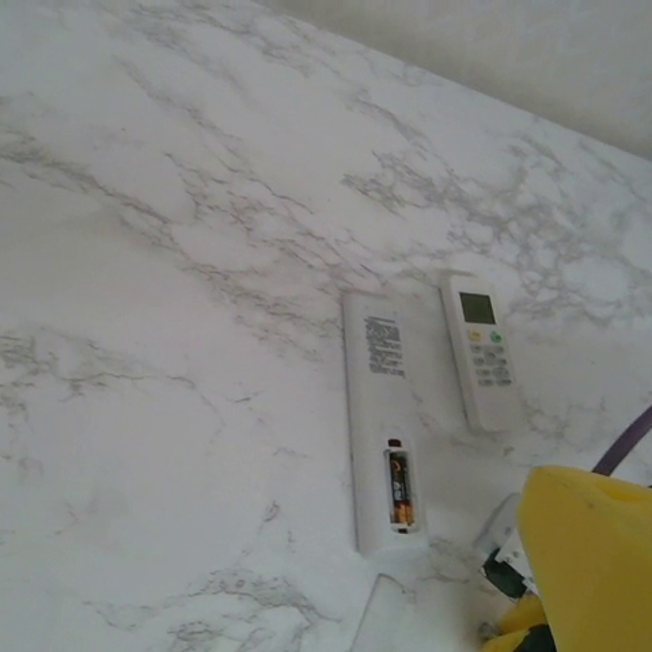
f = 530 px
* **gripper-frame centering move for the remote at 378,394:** 3.3 in to the right, then 5.9 in down
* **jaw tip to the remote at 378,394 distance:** 11.3 in
